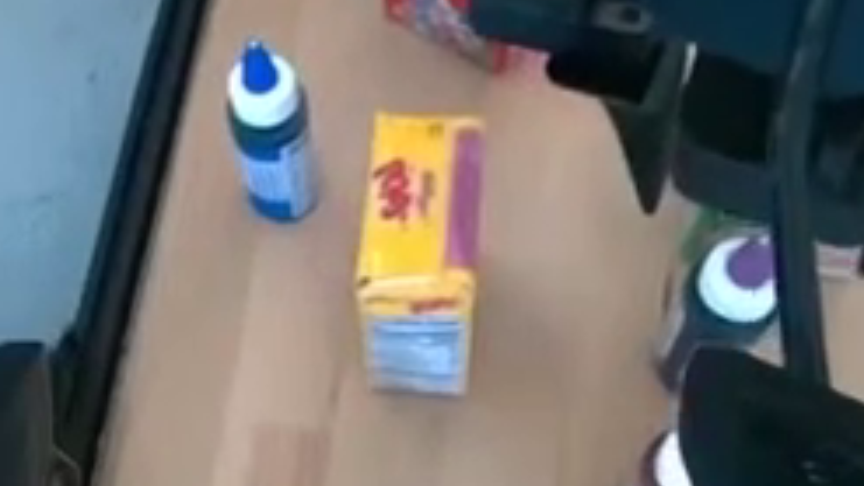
estimated width of the yellow cereal box at (411,267) ... 39 millimeters.
the yellow cereal box at (411,267) camera range ... 386 millimeters.
